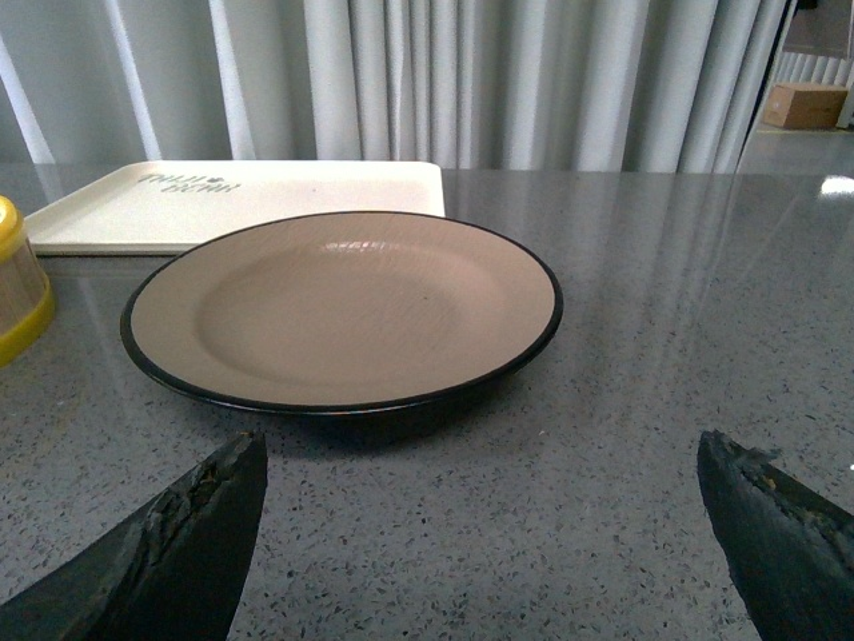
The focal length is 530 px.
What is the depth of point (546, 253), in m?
0.450
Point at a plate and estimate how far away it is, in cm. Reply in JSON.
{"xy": [351, 313], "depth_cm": 31.7}
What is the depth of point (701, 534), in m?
0.206
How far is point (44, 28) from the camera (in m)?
0.641
